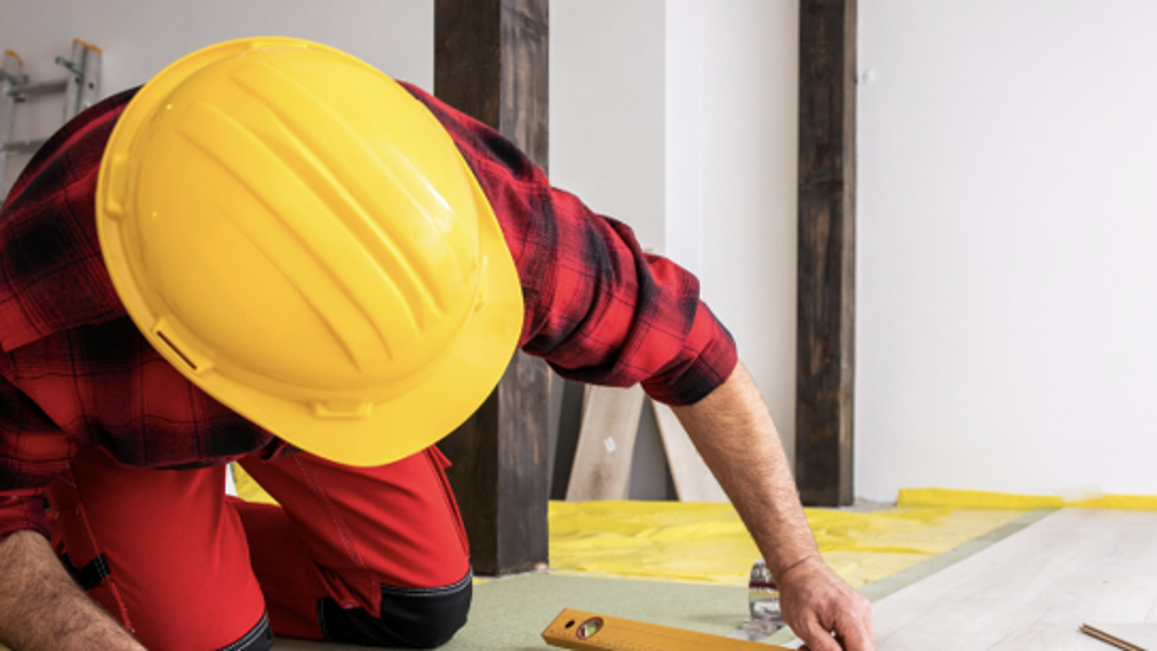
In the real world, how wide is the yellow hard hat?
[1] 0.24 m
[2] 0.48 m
1
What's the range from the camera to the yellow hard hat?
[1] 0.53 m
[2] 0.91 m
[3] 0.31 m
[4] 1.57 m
2
